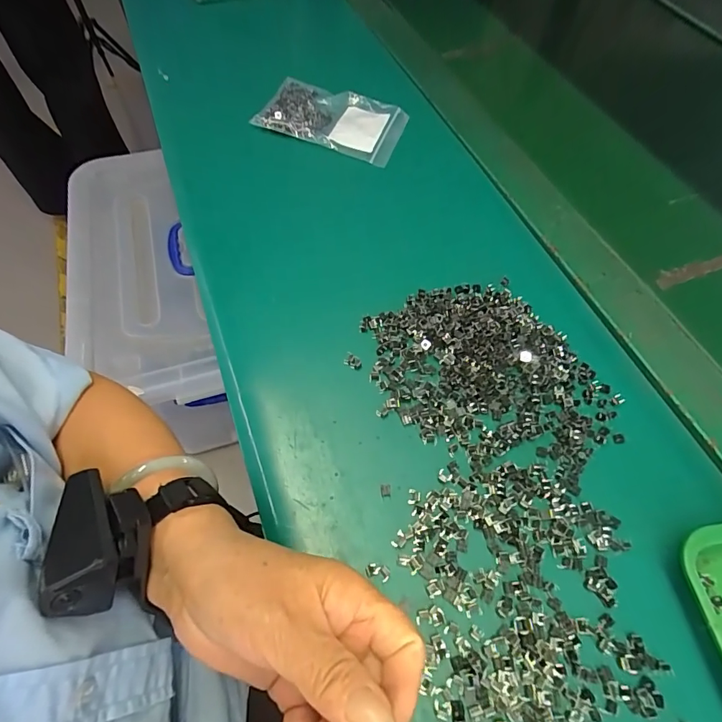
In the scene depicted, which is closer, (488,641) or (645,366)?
(488,641)

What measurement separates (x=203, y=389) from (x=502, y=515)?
55.4cm

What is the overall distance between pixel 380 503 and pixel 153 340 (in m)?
0.619

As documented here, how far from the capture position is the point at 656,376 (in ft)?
1.085

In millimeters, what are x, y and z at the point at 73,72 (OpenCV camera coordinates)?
(-710, -711, 1071)

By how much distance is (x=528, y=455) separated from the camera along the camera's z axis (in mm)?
298

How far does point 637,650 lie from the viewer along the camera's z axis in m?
0.242

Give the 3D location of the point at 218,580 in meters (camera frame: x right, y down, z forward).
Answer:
(-0.063, 0.097, 0.192)

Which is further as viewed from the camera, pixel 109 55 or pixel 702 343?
pixel 109 55

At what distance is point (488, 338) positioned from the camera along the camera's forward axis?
0.336 metres

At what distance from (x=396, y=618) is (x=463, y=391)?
16.5 centimetres

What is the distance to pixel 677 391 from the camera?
1.059 feet

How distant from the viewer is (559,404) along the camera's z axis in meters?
0.318

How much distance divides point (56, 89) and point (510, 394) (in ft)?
4.712

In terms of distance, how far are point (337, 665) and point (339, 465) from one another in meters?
0.128

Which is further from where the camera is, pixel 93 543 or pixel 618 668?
pixel 618 668

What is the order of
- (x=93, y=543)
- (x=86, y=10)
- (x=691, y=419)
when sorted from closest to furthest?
(x=93, y=543) < (x=691, y=419) < (x=86, y=10)

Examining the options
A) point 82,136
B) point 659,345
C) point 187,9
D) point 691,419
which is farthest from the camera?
point 82,136

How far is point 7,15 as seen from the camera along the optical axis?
99.4 centimetres

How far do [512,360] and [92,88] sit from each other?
4.367 ft

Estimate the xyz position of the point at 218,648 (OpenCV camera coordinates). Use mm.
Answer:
(-64, 130, 197)

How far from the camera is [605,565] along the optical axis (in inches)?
10.43

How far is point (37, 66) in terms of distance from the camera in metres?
1.098
